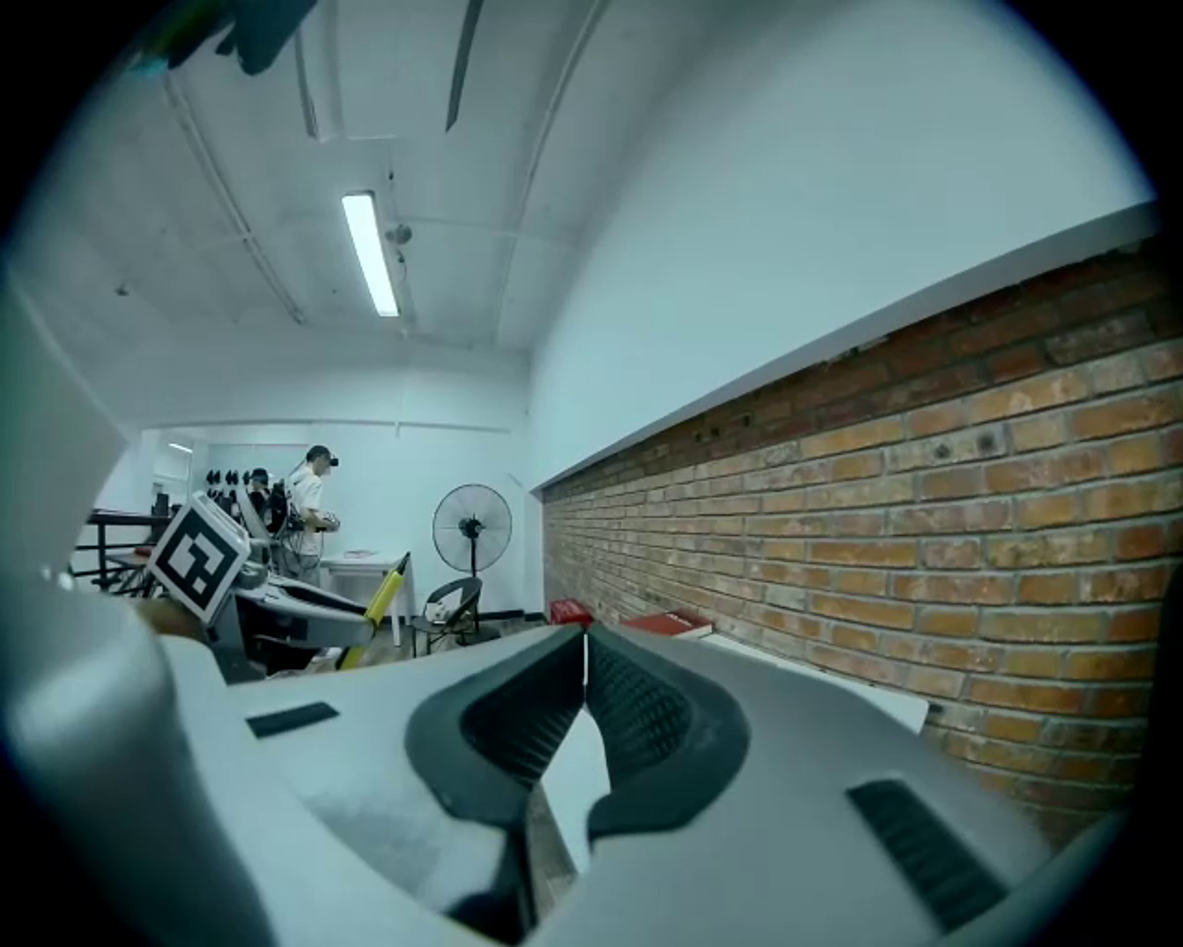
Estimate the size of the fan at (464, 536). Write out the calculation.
Physical size ≈ 73.1 cm
Endpoints: (447, 564), (494, 493)
Apparent size = √((494 - 447)² + (564 - 493)²) = 85 px
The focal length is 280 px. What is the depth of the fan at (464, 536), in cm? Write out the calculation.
Distance from the camera = focal length · physical size / apparent size = 280 · 73.1 / 85 = 240.8 cm
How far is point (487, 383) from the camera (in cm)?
293.4
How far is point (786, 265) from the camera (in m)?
0.426
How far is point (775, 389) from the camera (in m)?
0.616
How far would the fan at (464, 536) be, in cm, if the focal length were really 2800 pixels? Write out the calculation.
Distance from the camera = focal length · physical size / apparent size = 2800 · 73.1 / 85 = 2408.0 cm
